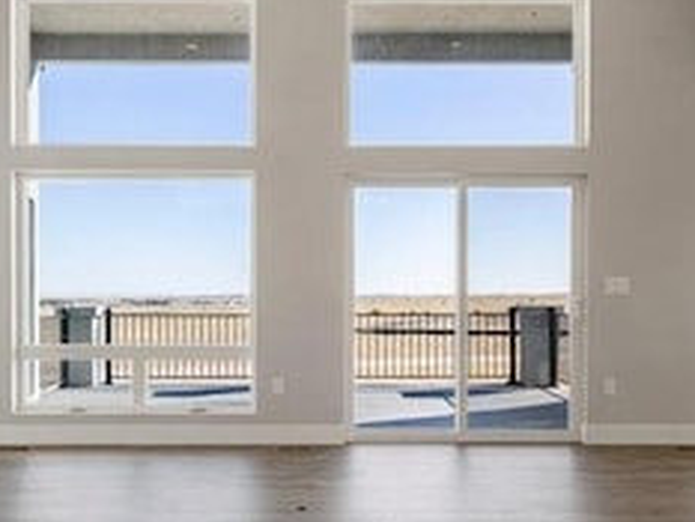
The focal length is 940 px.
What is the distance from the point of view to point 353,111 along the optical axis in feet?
23.0

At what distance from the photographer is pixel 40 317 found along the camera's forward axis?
6.94 meters

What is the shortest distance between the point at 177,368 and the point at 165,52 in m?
2.33

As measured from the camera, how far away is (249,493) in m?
5.07

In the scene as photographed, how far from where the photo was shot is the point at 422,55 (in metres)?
7.11

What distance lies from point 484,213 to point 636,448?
2.01 m

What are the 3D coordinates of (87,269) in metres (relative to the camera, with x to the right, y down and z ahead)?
(-1.93, 0.07, 6.95)

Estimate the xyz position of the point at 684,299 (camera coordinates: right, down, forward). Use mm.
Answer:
(2449, 293, 6915)

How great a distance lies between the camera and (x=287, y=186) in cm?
683

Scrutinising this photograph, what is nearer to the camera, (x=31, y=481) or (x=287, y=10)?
(x=31, y=481)

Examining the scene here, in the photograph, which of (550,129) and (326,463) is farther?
(550,129)

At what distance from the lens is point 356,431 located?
6.89 metres

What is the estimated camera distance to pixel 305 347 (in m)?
6.80

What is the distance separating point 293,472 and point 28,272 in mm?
2663

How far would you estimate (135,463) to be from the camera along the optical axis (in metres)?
5.99

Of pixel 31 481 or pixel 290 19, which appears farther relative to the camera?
pixel 290 19

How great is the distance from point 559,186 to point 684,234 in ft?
3.15

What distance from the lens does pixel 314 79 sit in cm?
687

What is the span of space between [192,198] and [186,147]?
0.37 metres

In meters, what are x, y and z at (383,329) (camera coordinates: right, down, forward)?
(0.27, 0.53, 7.10)

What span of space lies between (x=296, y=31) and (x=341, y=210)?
132 cm
